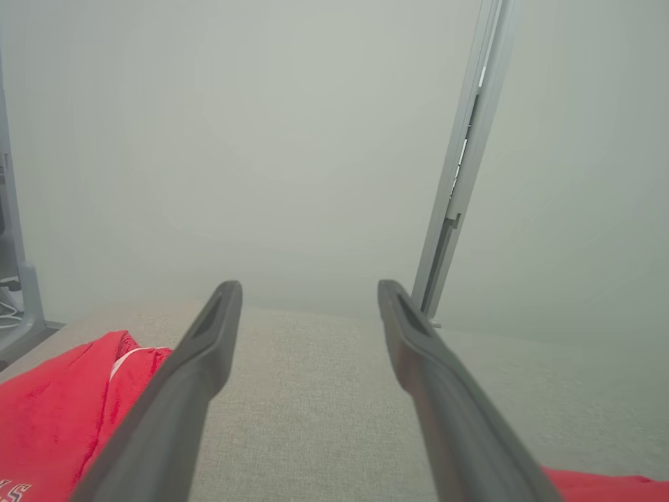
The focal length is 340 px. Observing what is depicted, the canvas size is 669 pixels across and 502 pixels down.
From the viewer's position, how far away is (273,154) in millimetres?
716

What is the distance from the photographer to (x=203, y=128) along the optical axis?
69.7 centimetres

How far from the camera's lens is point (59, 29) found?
2.052 ft

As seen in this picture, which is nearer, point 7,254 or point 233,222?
point 233,222

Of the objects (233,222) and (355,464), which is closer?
(355,464)

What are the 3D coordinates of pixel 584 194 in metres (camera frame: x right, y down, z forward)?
(0.526, -0.120, 0.749)

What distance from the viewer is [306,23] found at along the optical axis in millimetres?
634

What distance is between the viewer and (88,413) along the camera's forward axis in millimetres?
257

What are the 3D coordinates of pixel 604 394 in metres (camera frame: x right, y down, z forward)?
(0.313, 0.166, 0.413)

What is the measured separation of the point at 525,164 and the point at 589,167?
0.133 meters

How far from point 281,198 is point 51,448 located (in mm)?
587

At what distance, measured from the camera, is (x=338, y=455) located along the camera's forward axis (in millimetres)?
277

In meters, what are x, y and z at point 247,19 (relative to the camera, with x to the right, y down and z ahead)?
(-0.164, -0.437, 0.630)

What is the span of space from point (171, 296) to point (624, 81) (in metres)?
1.076

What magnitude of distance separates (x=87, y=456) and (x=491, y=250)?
0.787 m

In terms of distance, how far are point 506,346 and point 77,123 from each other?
90.8cm

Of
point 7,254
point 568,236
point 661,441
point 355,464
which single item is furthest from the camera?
point 7,254

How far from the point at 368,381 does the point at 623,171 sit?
28.81 inches

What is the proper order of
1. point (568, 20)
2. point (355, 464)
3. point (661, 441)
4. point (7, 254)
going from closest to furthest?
1. point (355, 464)
2. point (661, 441)
3. point (568, 20)
4. point (7, 254)

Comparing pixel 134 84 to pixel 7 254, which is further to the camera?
pixel 7 254

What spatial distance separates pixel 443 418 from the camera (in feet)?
0.209

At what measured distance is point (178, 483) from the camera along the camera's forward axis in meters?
0.060

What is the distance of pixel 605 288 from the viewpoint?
0.817 m
